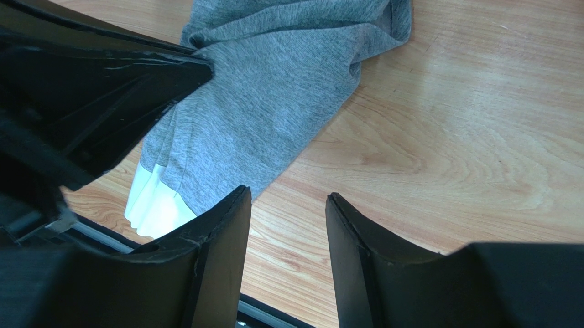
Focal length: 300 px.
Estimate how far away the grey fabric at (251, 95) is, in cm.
16.6
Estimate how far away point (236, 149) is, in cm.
18.3
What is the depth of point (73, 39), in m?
0.099
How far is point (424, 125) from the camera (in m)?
0.151
